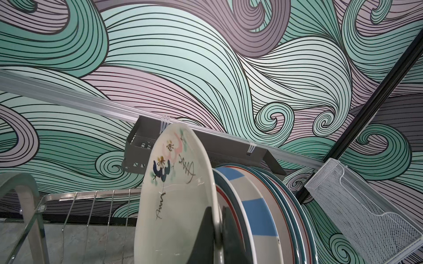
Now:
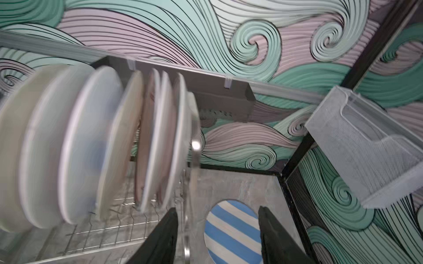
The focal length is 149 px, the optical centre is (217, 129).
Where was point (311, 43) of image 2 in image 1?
[313, 123]
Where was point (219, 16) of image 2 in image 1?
[252, 96]
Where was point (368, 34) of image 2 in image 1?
[348, 122]
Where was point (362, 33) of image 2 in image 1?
[344, 121]
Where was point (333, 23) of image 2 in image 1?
[329, 112]
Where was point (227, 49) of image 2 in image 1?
[253, 120]
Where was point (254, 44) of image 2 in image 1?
[274, 119]
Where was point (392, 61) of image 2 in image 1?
[366, 145]
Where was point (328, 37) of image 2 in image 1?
[324, 120]
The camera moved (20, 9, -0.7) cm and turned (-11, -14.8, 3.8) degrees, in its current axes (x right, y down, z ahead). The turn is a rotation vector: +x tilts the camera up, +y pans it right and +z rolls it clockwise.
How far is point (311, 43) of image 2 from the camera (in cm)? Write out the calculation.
In image 1: (313, 123)
Lens distortion: small
With the camera's turn undone = (313, 123) rotated by (11, 14.8, -3.8) degrees = (384, 78)
Parallax in x = 384 - 311 = 73 px
Pixels from centre = 384 - 217 = 167 px
Depth = (focal length * move right - pixels from centre * move ahead) / parallax = (149 * 20 - 167 * (-0.7)) / 73 = (2980 - (-116.9)) / 73 = 3096.9 / 73 = 42.4 cm
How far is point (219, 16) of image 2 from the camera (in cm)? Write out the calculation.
In image 1: (252, 96)
Lens distortion: small, but non-square pixels can throw off triangulation
Depth ~ 38.8 cm
